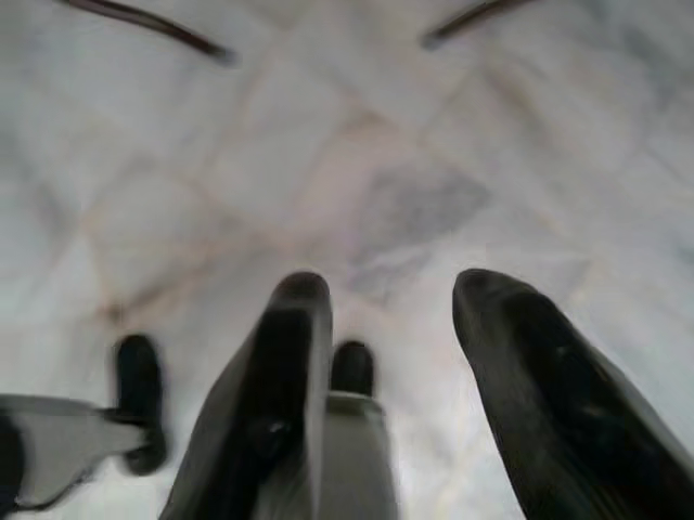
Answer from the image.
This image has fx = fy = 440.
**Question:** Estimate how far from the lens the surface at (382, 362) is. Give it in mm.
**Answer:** 646mm

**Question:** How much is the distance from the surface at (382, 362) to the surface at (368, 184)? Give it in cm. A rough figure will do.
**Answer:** 27cm

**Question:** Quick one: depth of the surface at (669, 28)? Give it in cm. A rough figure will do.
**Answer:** 85cm

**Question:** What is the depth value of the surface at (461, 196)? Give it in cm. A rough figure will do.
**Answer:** 68cm

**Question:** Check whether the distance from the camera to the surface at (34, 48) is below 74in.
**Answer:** yes

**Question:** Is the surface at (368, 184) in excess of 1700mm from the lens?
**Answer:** no

